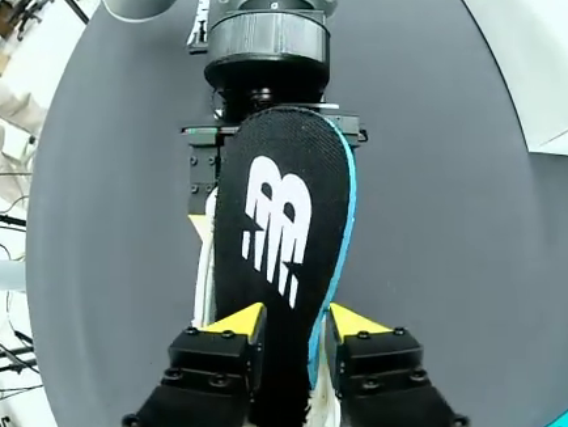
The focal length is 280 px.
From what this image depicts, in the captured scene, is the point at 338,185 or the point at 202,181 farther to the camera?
the point at 202,181

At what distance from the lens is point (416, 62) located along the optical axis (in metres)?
0.255

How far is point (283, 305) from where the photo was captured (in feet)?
0.375

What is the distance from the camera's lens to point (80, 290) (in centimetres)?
24.6

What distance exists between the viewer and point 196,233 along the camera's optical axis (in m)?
0.244

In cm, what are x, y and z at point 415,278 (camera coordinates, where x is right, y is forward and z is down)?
(11.7, 22.1, 5.9)

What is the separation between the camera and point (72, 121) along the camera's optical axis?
0.942 ft

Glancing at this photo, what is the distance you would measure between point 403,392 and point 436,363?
0.202 m

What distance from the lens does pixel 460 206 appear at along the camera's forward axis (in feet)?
0.745

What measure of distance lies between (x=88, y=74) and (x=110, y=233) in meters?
0.263

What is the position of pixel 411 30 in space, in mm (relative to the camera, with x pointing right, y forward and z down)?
(159, 264, -230)

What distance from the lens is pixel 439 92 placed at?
0.247 m

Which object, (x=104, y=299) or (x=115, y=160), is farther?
(x=115, y=160)

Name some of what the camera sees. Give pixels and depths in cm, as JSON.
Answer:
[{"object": "insole", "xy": [285, 235], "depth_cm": 11.3}]

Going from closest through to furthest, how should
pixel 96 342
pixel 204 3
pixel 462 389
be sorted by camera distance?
pixel 204 3 → pixel 462 389 → pixel 96 342

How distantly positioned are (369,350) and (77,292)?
1.054 feet

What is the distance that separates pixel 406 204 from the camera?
232 mm
